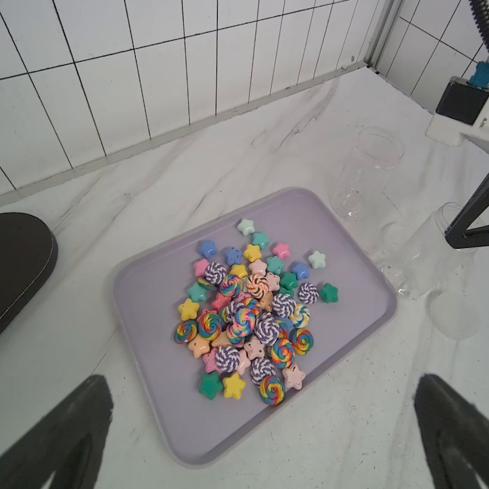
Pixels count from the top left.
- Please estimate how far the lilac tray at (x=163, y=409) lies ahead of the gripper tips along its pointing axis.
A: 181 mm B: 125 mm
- B
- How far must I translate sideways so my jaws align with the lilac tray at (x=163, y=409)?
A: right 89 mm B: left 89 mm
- B
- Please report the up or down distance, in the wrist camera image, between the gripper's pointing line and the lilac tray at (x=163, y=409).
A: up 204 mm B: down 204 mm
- B
